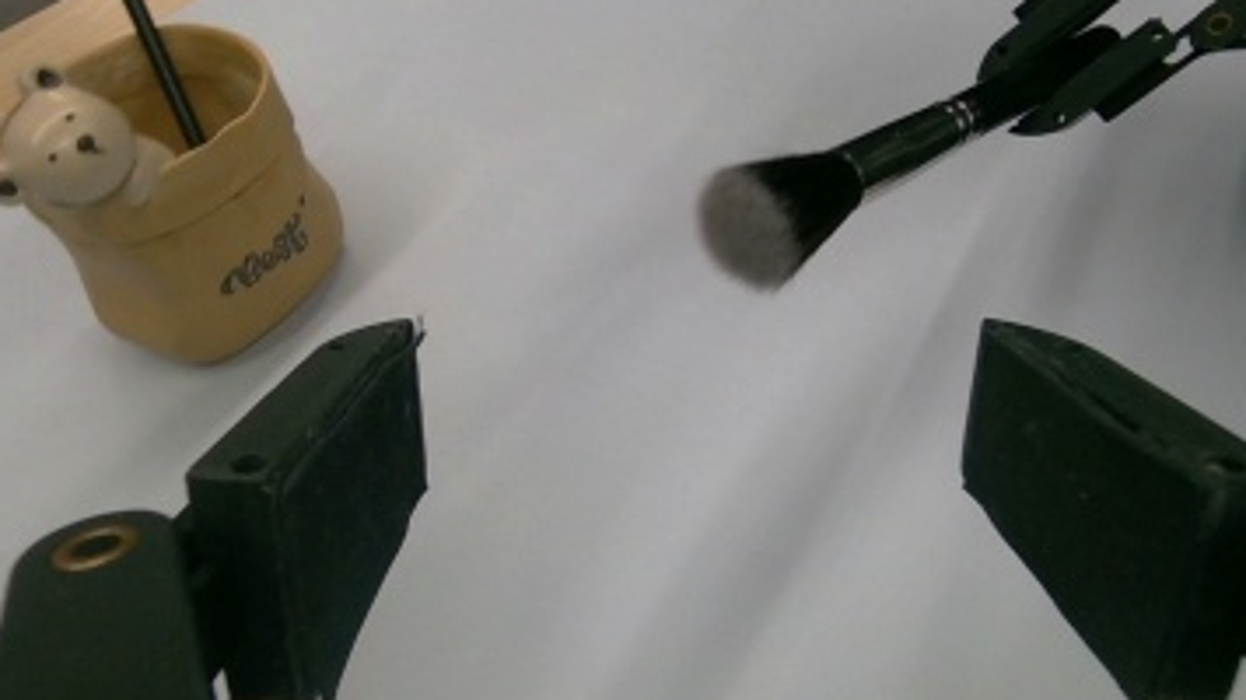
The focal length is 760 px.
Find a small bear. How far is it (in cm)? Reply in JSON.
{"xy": [68, 145], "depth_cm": 17.9}
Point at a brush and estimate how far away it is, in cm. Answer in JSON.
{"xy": [852, 173], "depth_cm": 14.9}
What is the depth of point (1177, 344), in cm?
26.0
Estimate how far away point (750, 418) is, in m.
0.245
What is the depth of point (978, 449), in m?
0.096
